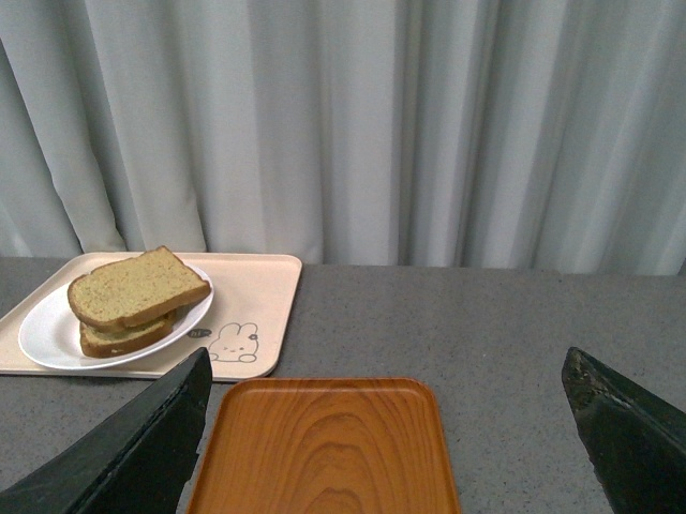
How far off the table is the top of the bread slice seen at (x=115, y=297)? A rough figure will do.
It reaches 8 cm.
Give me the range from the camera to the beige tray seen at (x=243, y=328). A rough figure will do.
Approximately 54 cm.
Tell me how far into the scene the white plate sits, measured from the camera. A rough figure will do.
It's about 52 cm away.
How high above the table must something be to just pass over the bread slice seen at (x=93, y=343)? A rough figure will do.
It reaches 4 cm.
